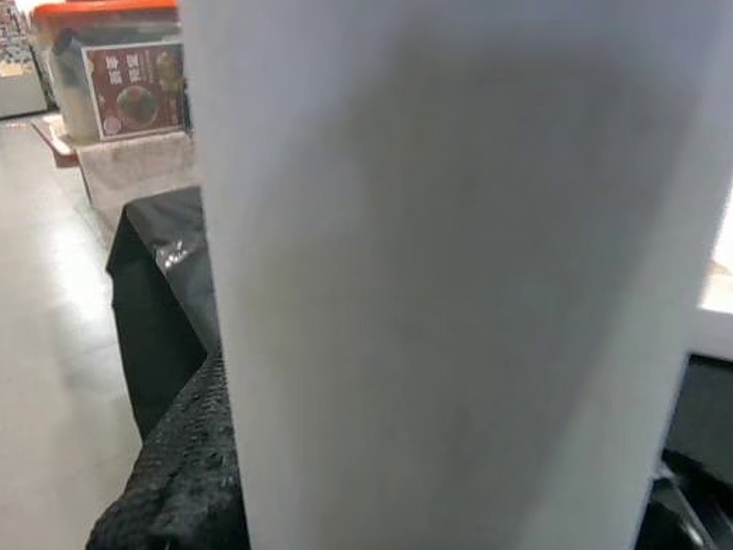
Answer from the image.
Operator: What's the depth of the point at <68, 104> in this frame, in inches?
Robot: 45.4in
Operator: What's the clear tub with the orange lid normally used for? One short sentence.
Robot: It's normally used for storing things.
Operator: Which would the camera see as farther away: the point at <652, 11> or the point at <120, 55>?
Robot: the point at <120, 55>
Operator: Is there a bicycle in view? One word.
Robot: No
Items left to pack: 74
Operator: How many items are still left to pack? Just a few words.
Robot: 74 items
Operator: closer one? the point at <130, 132> / the spot at <456, 266>
Robot: the spot at <456, 266>
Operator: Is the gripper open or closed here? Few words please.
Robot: Can't tell from this view
Operator: In this picture, how far from the camera is the point at <370, 387>, in inches?
Robot: 2.0in
